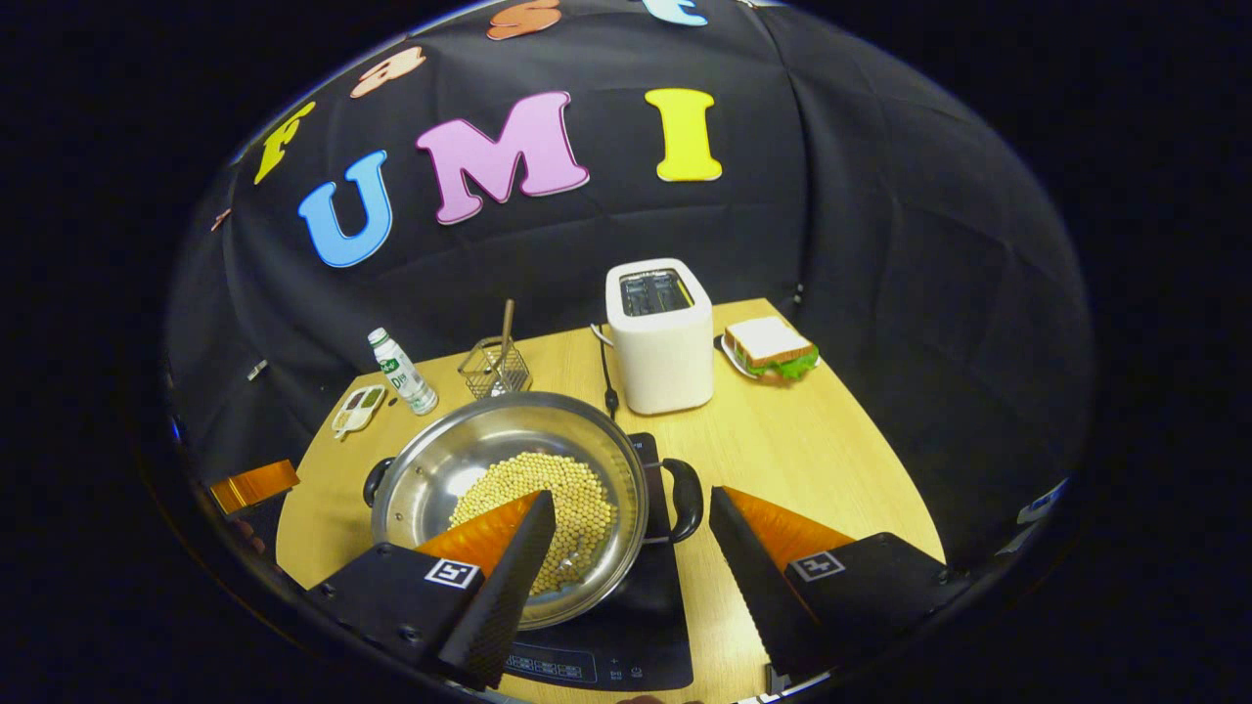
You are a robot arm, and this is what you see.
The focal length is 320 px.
<question>The white toaster or the sandwich, farther from camera? Reply in plain English.</question>
<answer>My answer is the sandwich.</answer>
<question>Could you tell me the width of the white toaster? Reply in plain English.</question>
<answer>roughly 12.1 centimeters</answer>
<question>Distance from camera: which is greater, the steel pot or the milk bottle? Reply in plain English.</question>
<answer>I think the milk bottle.</answer>
<question>How far from the milk bottle at (403,372) is the white toaster at (660,337)? Reply in plain English.</question>
<answer>About 47.6 centimeters.</answer>
